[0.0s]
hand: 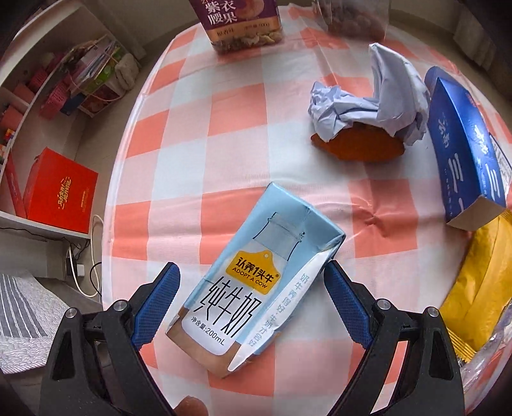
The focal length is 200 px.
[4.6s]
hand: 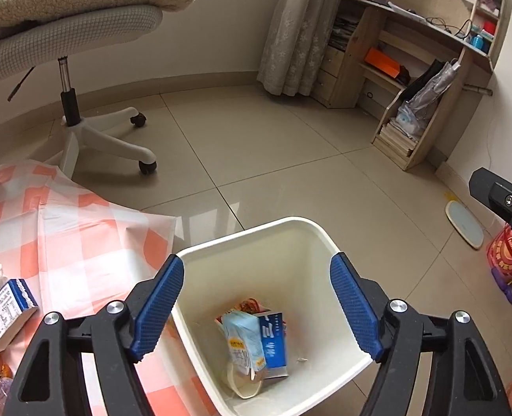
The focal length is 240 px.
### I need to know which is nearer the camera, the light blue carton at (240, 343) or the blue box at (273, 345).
The light blue carton.

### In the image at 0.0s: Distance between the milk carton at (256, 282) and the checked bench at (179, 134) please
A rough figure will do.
~0.16 m.

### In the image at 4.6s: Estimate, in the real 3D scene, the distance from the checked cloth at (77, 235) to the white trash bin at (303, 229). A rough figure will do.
~0.32 m.

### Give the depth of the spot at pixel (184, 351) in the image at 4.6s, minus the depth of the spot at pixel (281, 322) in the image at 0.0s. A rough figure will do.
0.14 m.

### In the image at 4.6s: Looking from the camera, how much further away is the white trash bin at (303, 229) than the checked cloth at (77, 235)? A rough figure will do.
~0.09 m.

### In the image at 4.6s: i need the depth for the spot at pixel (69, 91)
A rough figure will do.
~0.49 m.

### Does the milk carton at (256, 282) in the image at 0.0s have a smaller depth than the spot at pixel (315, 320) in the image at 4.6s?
Yep.

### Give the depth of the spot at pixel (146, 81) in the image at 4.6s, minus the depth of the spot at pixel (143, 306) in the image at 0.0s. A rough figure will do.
0.95 m.

